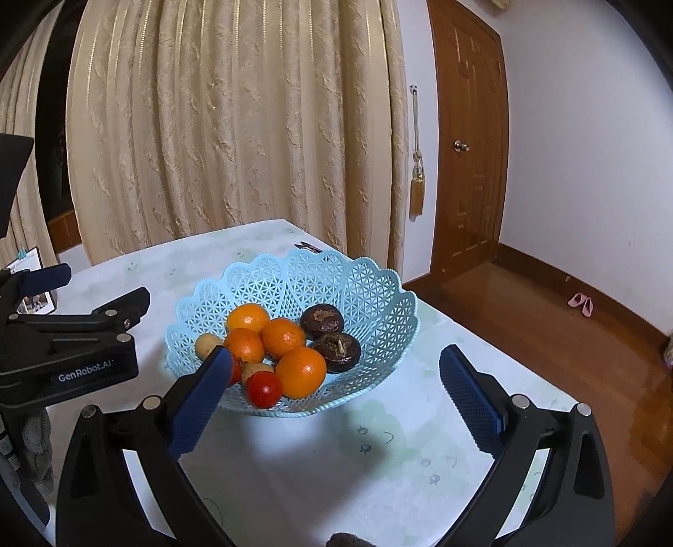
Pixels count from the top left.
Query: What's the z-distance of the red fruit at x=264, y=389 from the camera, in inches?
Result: 6.1in, roughly.
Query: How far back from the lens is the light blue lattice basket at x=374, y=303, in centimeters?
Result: 25.7cm or so.
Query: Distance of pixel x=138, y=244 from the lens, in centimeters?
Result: That's 58.3cm.
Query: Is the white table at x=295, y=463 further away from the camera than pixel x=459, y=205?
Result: no
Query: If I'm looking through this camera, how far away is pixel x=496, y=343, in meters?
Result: 1.226m from the camera.
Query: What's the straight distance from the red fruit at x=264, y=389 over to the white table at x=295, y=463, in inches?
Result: It comes to 2.2in.
